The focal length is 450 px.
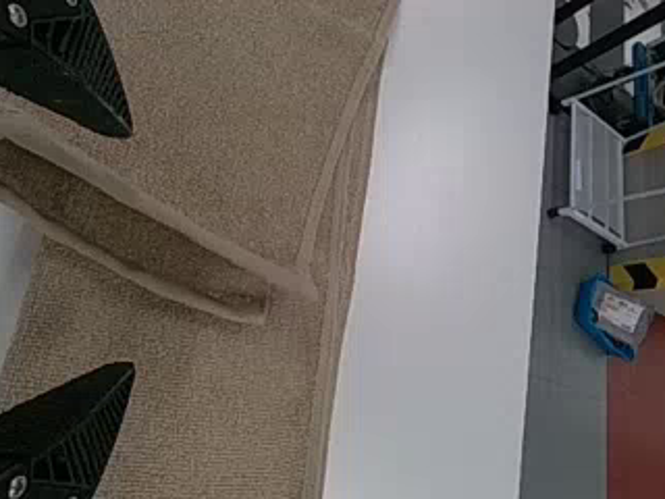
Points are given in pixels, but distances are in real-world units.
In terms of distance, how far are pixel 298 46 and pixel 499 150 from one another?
0.210m

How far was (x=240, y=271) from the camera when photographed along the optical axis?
244 millimetres

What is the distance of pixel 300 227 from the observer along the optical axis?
0.272 metres

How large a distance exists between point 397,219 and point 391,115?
3.27 inches

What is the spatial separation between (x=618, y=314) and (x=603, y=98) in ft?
3.698

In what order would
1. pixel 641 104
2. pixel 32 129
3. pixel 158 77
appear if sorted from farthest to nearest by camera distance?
1. pixel 641 104
2. pixel 158 77
3. pixel 32 129

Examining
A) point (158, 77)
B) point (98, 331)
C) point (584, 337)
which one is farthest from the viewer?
point (584, 337)

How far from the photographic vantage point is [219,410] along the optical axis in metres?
0.230

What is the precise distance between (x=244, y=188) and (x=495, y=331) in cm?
23.0

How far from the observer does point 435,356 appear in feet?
1.066

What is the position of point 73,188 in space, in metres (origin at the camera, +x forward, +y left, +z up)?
(0.207, 0.123, 0.029)

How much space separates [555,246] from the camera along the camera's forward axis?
184.1 cm

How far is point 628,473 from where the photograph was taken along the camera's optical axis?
1.817 meters

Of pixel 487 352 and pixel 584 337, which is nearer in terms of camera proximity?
pixel 487 352

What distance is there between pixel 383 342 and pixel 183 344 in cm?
13.6

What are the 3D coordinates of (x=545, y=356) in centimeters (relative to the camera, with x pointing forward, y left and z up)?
(167.6, -77.4, -39.0)

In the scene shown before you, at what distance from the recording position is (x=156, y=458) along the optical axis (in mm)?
209

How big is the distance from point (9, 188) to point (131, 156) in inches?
2.27

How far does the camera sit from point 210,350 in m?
0.233

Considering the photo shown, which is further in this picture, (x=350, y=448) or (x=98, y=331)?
(x=350, y=448)

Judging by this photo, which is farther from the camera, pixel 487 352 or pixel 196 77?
pixel 487 352

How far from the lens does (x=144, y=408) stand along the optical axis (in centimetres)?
21.0

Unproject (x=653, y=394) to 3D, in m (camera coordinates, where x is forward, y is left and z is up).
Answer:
(2.024, -1.400, -0.632)
